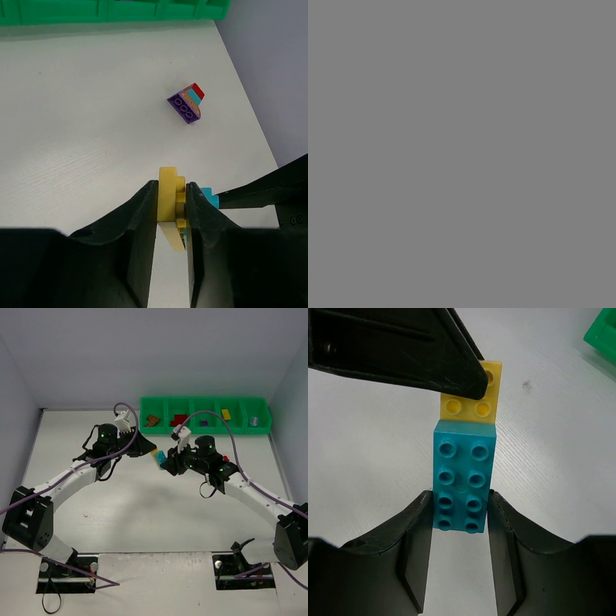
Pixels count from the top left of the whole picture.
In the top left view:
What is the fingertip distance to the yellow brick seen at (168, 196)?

13 mm

